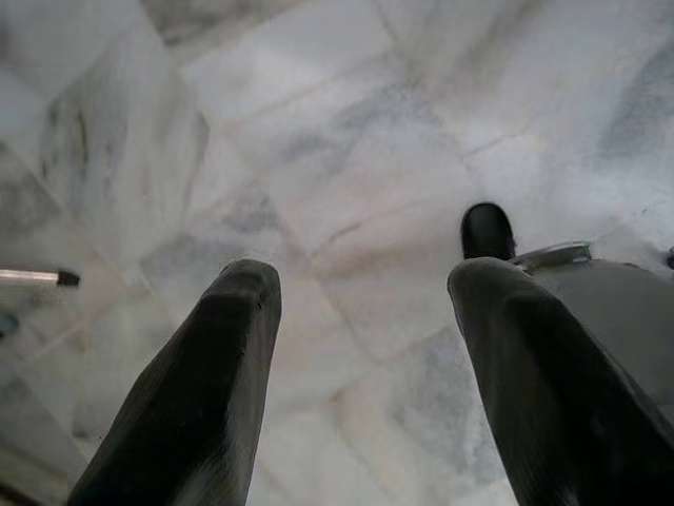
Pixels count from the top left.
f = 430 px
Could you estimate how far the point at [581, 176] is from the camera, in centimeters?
59.7 cm
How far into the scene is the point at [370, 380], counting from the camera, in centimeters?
68.0 cm
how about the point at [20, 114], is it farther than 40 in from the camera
no
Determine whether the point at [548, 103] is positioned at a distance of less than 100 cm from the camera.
yes
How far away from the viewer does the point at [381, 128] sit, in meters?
0.635 m
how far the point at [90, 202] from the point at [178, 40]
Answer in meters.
0.318 m
